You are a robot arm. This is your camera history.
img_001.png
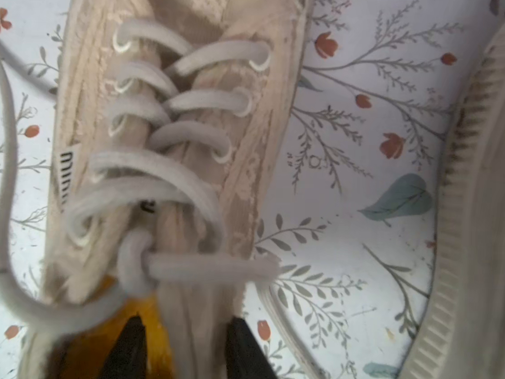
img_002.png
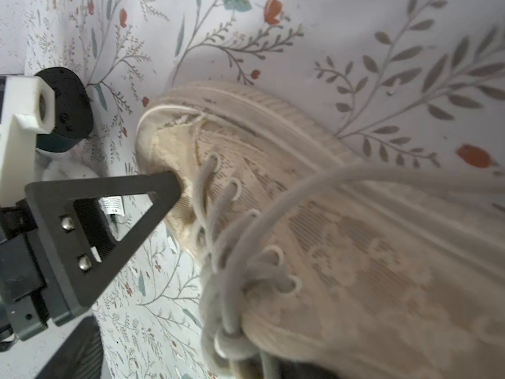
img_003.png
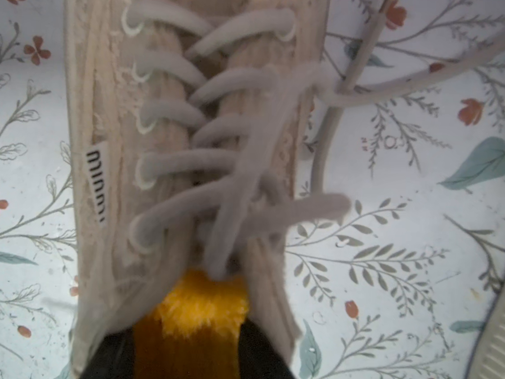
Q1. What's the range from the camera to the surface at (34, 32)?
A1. Around 12 cm.

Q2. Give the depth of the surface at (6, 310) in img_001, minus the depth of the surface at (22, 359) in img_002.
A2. -39 cm.

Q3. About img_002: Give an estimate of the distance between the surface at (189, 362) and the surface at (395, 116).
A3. Around 29 cm.

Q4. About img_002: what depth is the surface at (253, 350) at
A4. Around 9 cm.

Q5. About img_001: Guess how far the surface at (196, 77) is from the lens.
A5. Around 10 cm.

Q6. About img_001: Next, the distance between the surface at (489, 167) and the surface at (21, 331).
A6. Around 22 cm.

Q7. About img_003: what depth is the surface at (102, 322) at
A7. Around 8 cm.

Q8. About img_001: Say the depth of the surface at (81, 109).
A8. Around 9 cm.

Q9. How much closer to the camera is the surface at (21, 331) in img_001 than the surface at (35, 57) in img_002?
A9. 32 cm.

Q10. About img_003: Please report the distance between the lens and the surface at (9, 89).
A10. Around 12 cm.

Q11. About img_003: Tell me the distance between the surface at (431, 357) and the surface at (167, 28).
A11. Around 20 cm.

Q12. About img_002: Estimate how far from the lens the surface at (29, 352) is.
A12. Around 53 cm.

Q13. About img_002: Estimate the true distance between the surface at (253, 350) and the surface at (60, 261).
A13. Around 9 cm.

